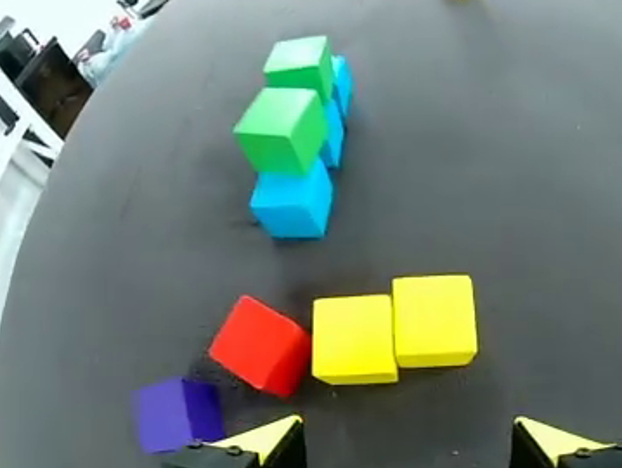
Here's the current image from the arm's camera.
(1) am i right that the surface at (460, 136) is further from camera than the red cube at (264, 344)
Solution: Yes
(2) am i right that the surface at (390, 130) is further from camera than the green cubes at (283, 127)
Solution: Yes
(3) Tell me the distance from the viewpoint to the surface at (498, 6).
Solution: About 27.4 centimetres
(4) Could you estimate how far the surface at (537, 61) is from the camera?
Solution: About 22.2 centimetres
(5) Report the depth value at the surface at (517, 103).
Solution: About 20.3 centimetres
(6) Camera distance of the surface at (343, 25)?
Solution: About 29.8 centimetres
